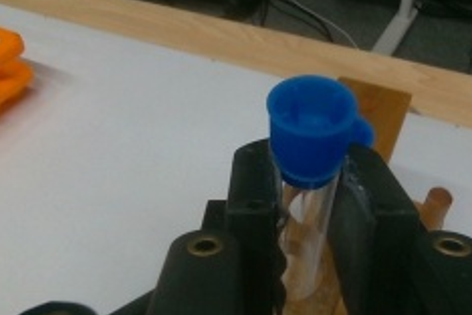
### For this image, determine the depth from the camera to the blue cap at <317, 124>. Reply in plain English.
Somewhere near 8.0 centimeters.

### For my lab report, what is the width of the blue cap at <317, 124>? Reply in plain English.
Around 1.7 centimeters, I'd say.

